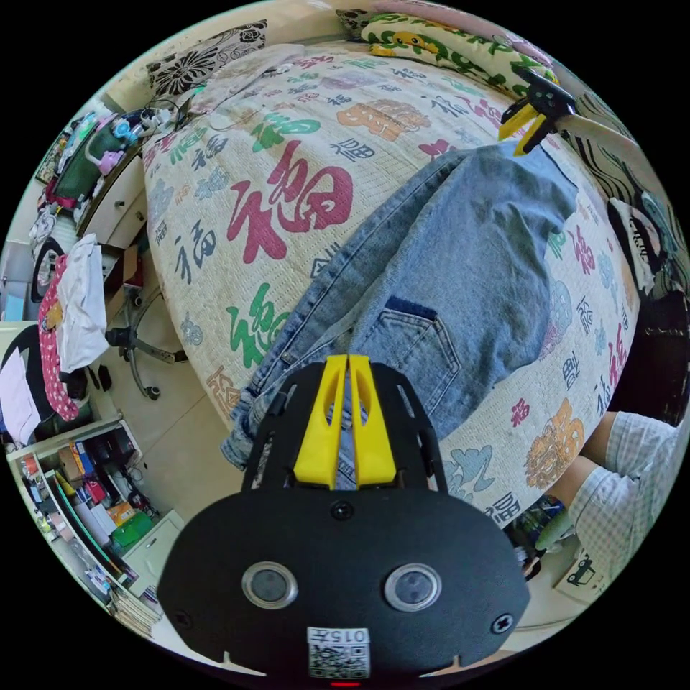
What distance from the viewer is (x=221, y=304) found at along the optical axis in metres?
0.240

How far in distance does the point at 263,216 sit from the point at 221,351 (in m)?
0.195

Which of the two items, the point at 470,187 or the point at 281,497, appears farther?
the point at 470,187

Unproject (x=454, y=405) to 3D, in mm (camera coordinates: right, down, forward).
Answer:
(120, 60, 205)

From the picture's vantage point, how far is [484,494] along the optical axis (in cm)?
22.9

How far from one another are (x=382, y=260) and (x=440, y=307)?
0.274ft

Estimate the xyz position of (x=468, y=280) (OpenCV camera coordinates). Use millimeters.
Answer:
(142, -83, 203)

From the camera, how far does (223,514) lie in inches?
1.59

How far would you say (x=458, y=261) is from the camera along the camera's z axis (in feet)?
0.666

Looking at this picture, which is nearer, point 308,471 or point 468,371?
point 308,471

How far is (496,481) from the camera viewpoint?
22.7 cm

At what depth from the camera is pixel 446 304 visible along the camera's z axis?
206mm

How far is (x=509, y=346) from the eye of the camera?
191mm

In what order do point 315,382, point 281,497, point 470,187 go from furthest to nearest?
1. point 470,187
2. point 315,382
3. point 281,497

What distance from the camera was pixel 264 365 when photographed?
0.228 meters

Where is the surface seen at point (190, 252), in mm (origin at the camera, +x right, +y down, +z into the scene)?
(-258, -162, 245)

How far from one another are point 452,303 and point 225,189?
1.287ft

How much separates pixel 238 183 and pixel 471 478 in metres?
0.587

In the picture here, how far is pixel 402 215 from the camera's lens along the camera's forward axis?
20.4 cm

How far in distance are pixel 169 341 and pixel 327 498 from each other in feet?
3.237

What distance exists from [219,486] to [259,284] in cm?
96.9

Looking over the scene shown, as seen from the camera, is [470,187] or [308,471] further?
[470,187]

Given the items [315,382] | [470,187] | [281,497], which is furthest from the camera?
[470,187]
